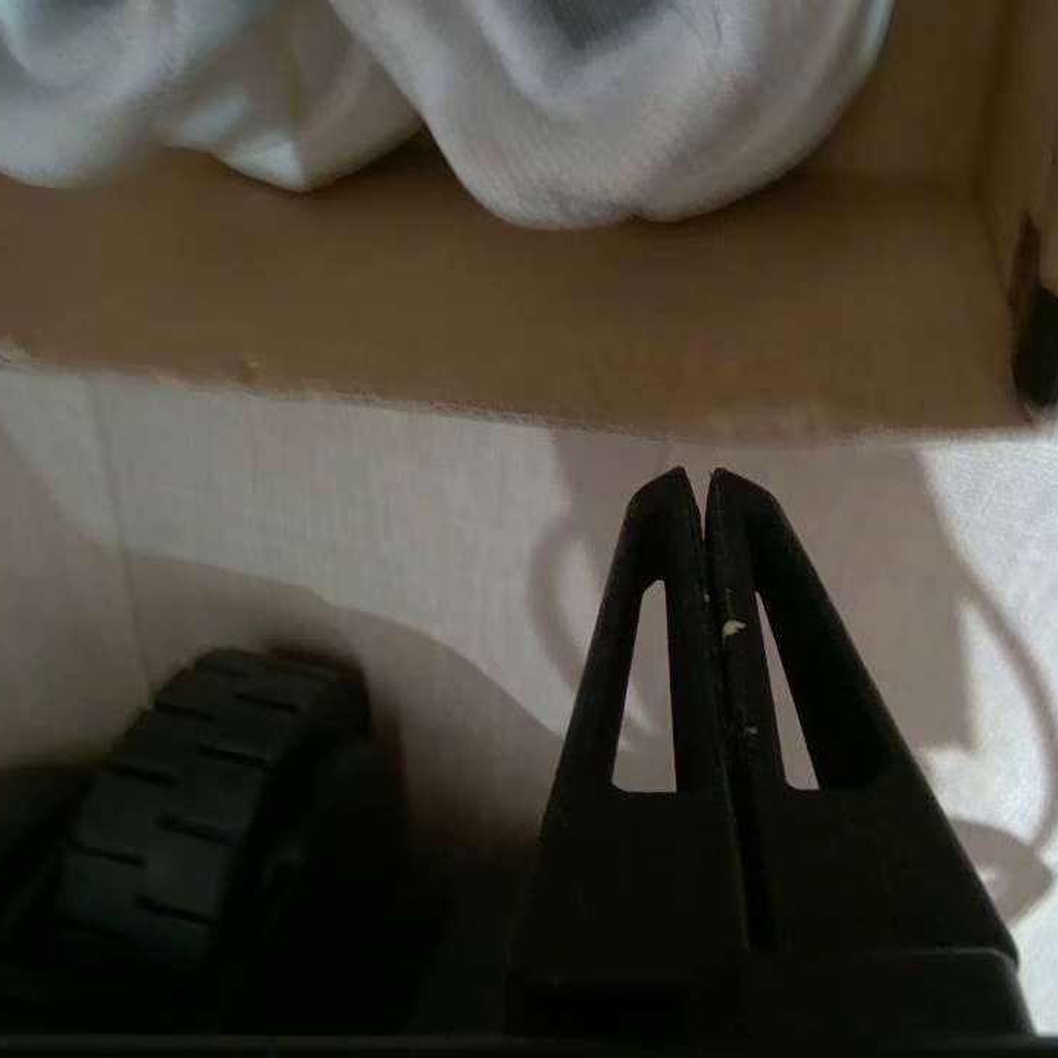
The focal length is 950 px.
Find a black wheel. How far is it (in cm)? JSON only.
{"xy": [197, 798], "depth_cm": 30.4}
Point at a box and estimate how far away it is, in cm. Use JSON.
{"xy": [863, 306], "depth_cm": 16.4}
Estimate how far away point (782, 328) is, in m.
0.158
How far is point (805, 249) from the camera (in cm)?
18.4
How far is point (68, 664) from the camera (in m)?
0.435
